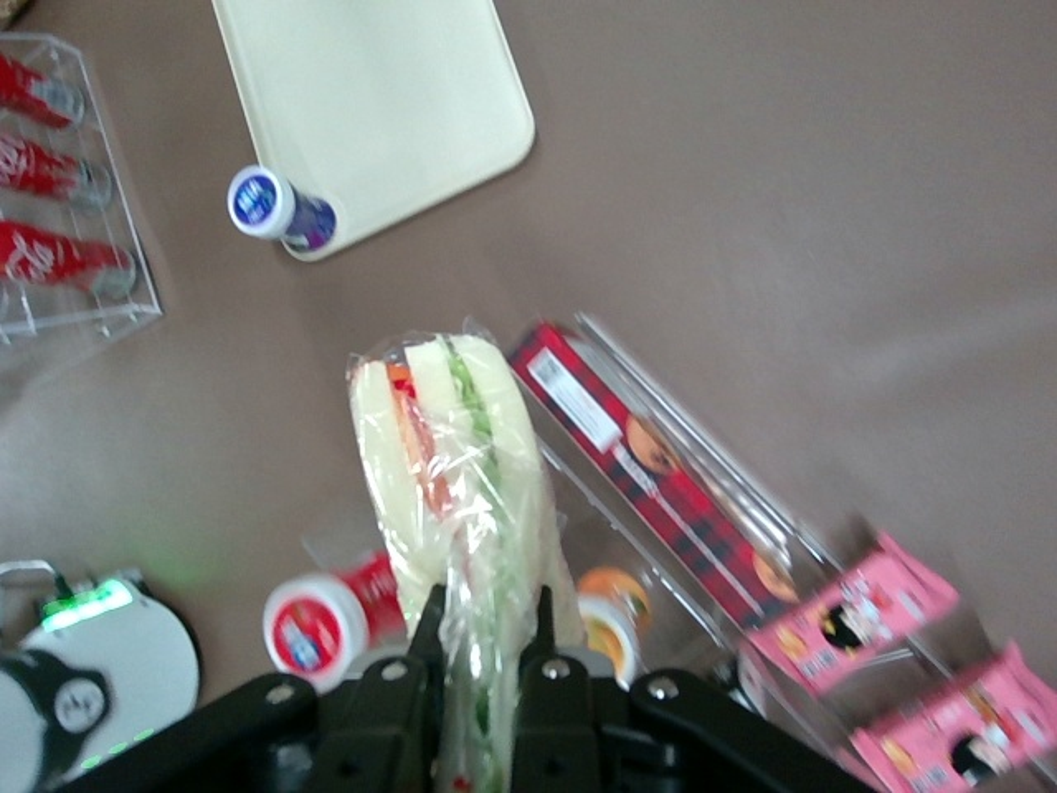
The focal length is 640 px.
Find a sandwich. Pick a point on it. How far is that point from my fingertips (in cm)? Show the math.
Where the fingertips would meet: at (495, 616), depth ≈ 15.5 cm
Sandwich: at (448, 473), depth ≈ 18.0 cm
Forward = object depth − fingertip depth = 18.0 − 15.5 = 2.5 cm
Right of the fingertips ≈ -1.5 cm
Down from the fingertips ≈ -3.2 cm
Distance = √(forward² + right² + down²) = √(2.5² + (-1.5)² + (-3.2)²) = 4.3 cm
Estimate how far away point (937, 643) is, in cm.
45.8
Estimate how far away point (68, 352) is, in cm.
70.3
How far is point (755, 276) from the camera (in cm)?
49.7
